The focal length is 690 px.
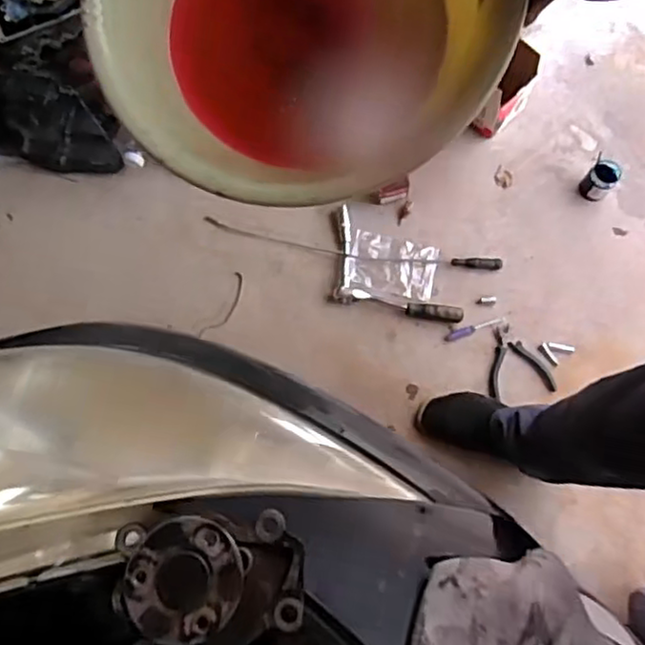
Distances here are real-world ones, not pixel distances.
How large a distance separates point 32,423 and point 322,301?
0.848 meters

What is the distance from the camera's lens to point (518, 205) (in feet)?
4.517

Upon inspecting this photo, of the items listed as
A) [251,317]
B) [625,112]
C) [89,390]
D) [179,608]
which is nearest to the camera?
[179,608]

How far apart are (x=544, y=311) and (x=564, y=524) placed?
381 millimetres

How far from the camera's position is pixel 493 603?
1.467 ft

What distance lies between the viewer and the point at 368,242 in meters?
1.340

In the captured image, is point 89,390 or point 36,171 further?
point 36,171

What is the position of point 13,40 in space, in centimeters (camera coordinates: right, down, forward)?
(-61.9, -56.6, 133.4)

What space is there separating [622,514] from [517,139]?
74.8 centimetres

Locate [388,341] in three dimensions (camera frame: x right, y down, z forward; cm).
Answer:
(12.5, 3.1, 129.5)

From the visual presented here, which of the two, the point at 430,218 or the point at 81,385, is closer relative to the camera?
the point at 81,385

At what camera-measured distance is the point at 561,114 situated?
149.9 cm

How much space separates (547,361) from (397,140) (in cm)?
75.9

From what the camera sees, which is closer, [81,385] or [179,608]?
[179,608]

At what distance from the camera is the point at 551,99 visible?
1.491 metres

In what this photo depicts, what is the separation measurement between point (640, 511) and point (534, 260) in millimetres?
483

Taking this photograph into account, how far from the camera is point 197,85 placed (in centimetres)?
63.1

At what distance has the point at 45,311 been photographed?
50.62 inches

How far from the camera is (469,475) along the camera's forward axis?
1.218 metres

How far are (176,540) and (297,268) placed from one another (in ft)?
3.299

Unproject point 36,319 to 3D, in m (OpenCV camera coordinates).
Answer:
(-0.524, -0.010, 1.277)

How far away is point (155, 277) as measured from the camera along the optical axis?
1.328 meters

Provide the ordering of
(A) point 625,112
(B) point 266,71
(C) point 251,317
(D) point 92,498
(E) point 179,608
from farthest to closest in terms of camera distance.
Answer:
(A) point 625,112 > (C) point 251,317 > (B) point 266,71 > (D) point 92,498 > (E) point 179,608
